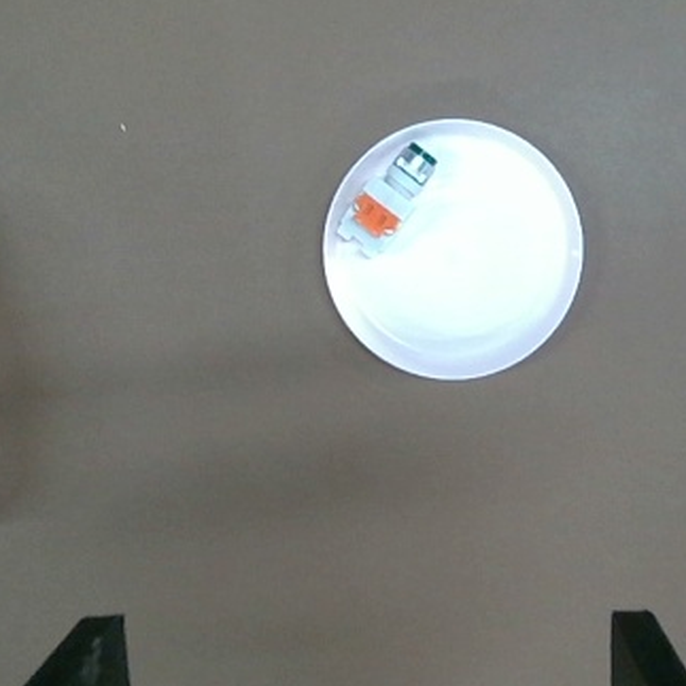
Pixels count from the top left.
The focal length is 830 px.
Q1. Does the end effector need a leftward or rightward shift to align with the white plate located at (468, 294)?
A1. Horizontally, the white plate located at (468, 294) is offset from the gripper to the right.

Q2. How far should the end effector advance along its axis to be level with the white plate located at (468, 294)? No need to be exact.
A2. Projected onto the approach axis, the distance from the fingertips to the white plate located at (468, 294) comes to 44 cm.

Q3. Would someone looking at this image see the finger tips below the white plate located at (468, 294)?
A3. Yes.

